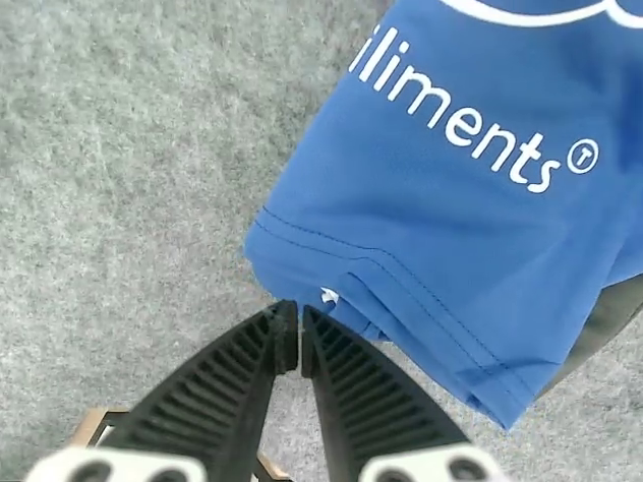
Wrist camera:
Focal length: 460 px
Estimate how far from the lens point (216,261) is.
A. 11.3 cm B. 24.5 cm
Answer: B. 24.5 cm
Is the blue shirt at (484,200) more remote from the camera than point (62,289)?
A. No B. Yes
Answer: A. No
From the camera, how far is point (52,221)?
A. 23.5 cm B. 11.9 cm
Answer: A. 23.5 cm
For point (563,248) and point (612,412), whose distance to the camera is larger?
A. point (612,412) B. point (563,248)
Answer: A. point (612,412)
